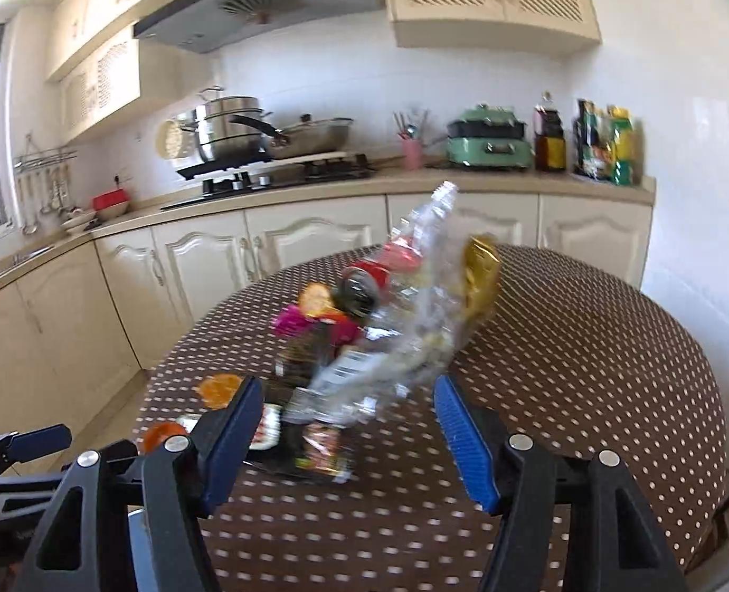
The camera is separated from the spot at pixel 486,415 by 8.7 centimeters.
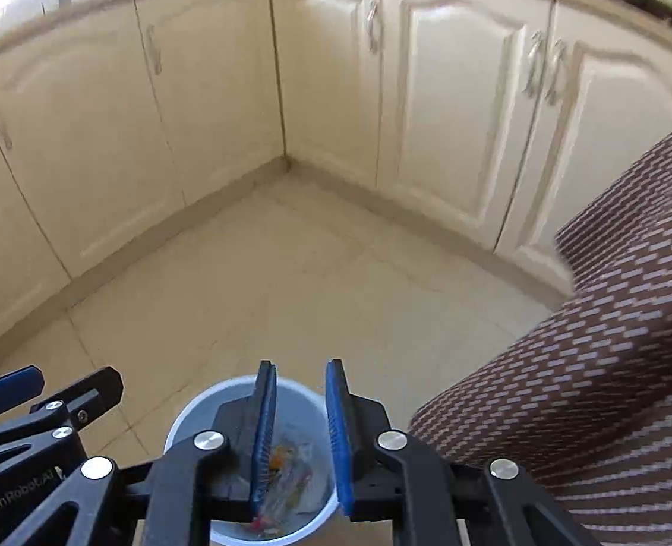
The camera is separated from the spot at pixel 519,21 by 53.9 centimeters.
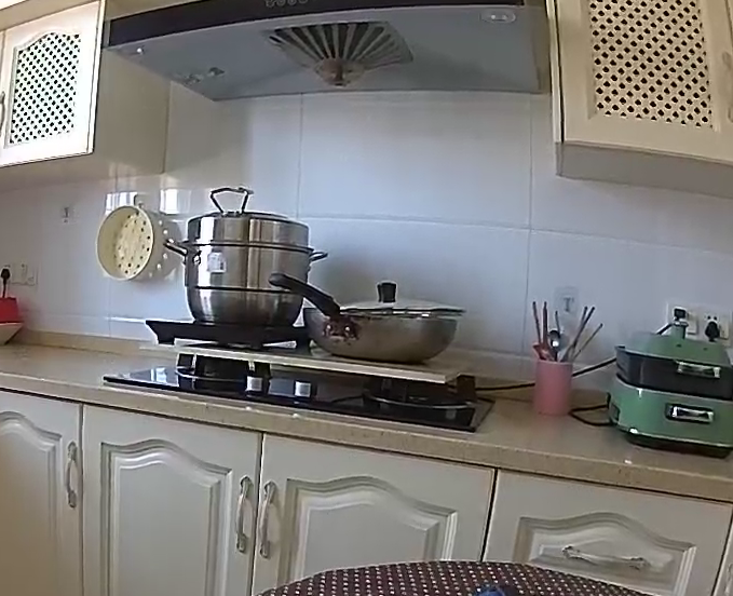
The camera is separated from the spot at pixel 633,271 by 146.0 centimeters.
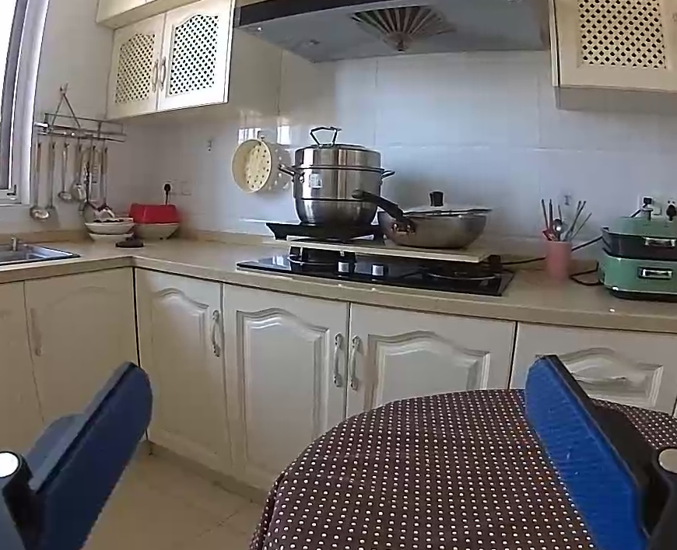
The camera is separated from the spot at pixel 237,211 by 201.7 centimeters.
